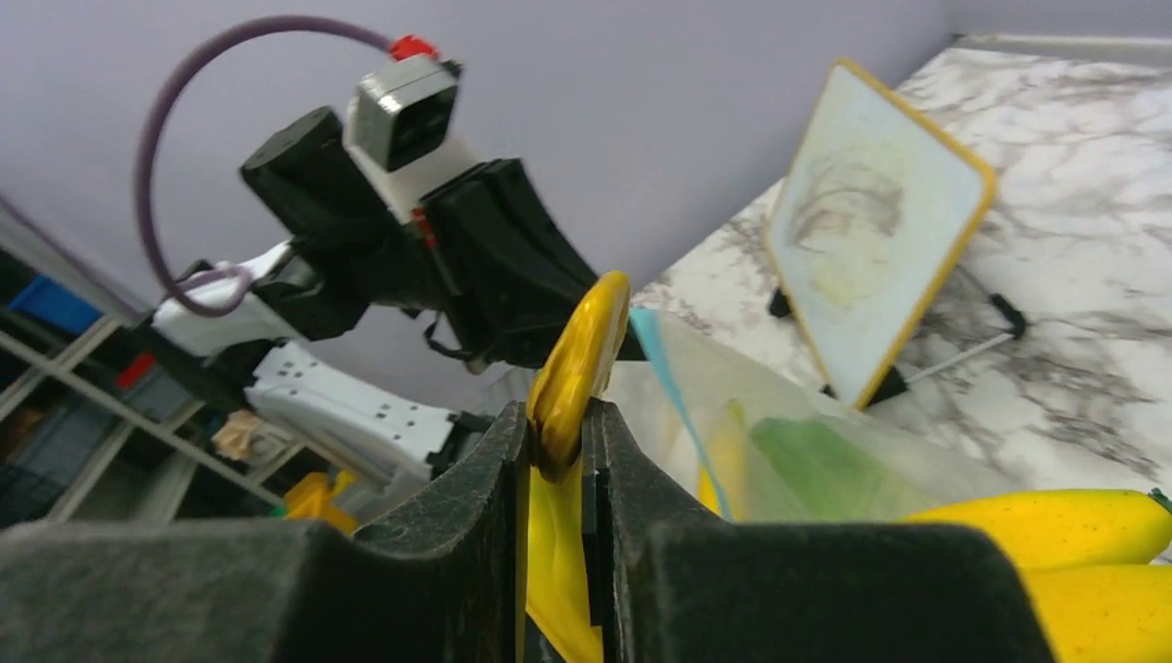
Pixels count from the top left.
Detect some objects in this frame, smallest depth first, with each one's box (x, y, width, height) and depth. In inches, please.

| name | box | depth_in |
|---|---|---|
| white yellow-edged board | [766, 59, 229, 348] | 18.6 |
| black metal stand | [767, 267, 261, 140] | 19.2 |
| blue plastic bin | [8, 275, 93, 61] | 76.4 |
| metal shelf rack | [0, 316, 303, 206] | 91.1 |

